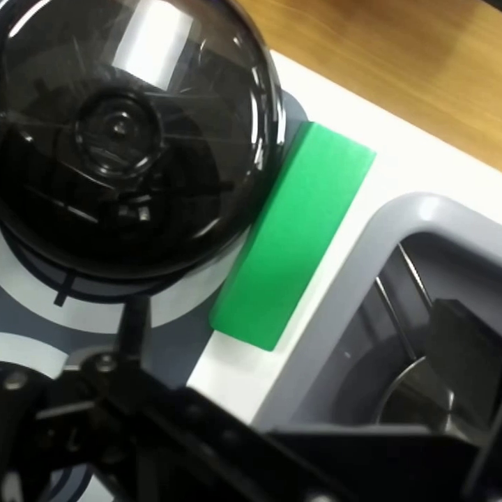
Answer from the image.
[request] Let's figure out how wide the green block at pixel [295, 238] is. Give it in millimetres. Roughly is fine.
[reply] 30
[request] Give the 3D distance separating the green block at pixel [295, 238] and the grey sink at pixel [357, 286]. Give it in millimetres. Roughly is fine.
[reply] 42
[request] From the camera's point of view, is the grey sink at pixel [357, 286] or the round metal vessel at pixel [413, 394] farther away?
[reply] round metal vessel
[request] what's the real distance the round metal vessel at pixel [413, 394] to the domed lid at pixel [51, 174]
Give it in millimetres. Roughly is fine.
[reply] 244
